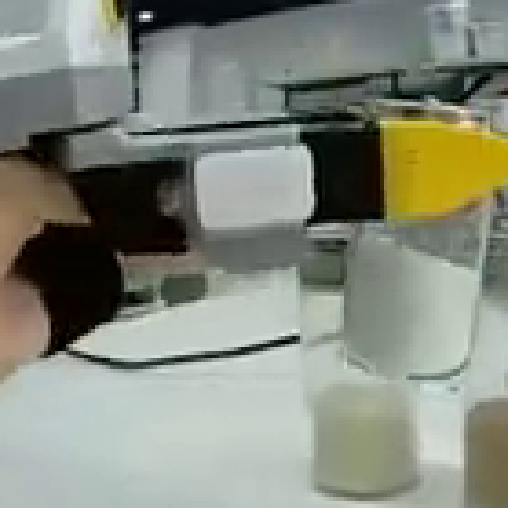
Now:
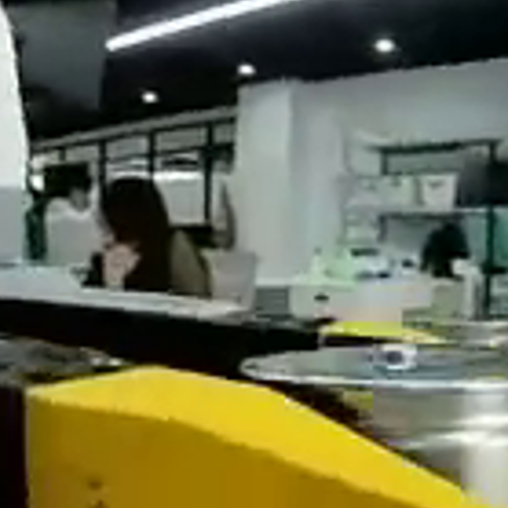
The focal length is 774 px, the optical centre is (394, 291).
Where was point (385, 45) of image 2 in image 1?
out of view
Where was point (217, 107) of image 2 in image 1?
hidden
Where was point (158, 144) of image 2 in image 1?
hidden
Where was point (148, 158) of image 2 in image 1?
hidden
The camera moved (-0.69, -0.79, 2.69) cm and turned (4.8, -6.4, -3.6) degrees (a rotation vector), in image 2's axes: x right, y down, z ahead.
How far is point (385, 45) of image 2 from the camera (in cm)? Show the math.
Match in image 1: out of view, so can't triangulate
Depth by eye ≈ 590.6 cm
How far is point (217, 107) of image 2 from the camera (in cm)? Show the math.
Match in image 1: hidden, so can't triangulate
Depth by eye ≈ 593.6 cm
